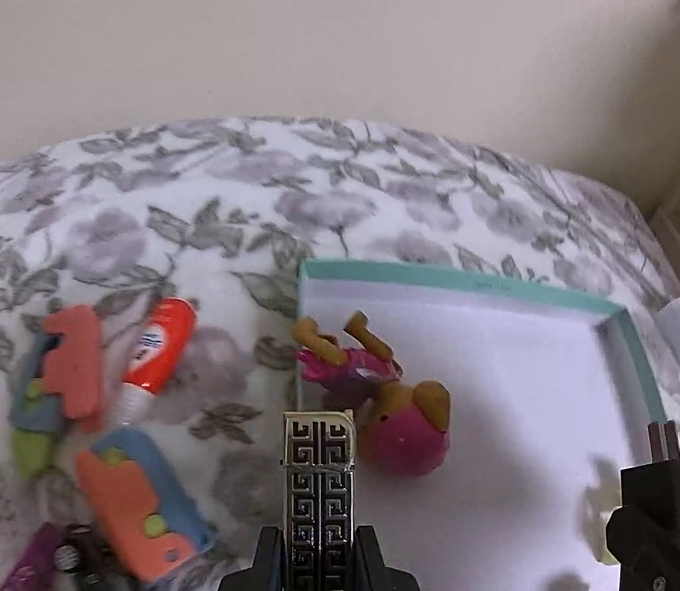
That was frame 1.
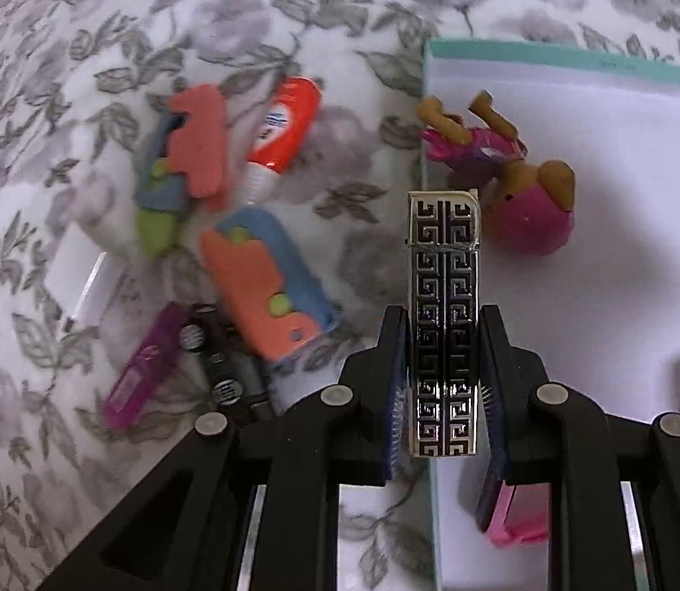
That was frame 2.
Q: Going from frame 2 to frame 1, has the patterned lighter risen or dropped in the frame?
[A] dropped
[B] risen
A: [A]
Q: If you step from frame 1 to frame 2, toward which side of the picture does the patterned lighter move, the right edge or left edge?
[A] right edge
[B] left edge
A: [A]
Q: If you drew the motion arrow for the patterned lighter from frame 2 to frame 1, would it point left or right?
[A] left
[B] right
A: [A]
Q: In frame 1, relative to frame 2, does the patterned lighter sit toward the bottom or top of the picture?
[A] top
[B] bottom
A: [B]
